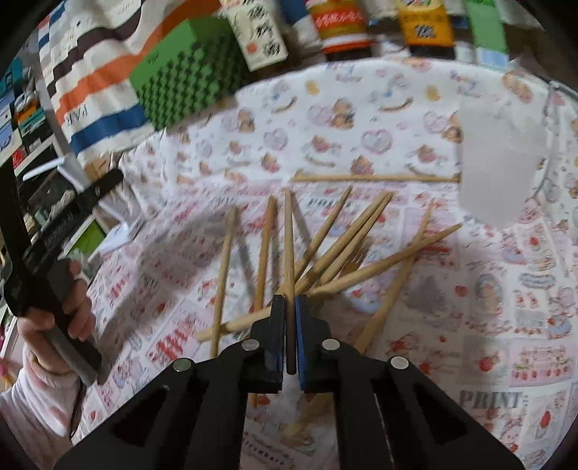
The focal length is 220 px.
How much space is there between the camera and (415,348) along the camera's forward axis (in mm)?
111

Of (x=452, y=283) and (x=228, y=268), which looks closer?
(x=452, y=283)

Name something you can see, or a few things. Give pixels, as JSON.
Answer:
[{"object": "pale pink fuzzy sleeve", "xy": [33, 409]}]

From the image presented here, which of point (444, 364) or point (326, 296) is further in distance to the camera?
point (326, 296)

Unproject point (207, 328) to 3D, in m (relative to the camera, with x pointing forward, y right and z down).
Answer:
(0.167, -0.068, 0.071)

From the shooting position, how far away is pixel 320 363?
72mm

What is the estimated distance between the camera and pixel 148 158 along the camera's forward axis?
399 mm

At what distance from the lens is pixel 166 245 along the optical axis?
290 mm

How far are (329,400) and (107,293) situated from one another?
338mm

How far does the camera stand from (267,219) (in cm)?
24.8

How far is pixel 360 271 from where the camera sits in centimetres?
16.1

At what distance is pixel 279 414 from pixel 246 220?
21.6 centimetres

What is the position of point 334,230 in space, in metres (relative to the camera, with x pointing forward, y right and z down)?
(0.211, 0.044, -0.013)

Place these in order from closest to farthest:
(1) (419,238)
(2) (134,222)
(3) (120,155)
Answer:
1. (1) (419,238)
2. (2) (134,222)
3. (3) (120,155)

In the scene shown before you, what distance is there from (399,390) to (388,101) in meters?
0.247

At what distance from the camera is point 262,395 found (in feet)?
0.387

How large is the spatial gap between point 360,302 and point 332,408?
0.076 meters

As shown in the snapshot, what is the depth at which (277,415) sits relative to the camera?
4.15 inches
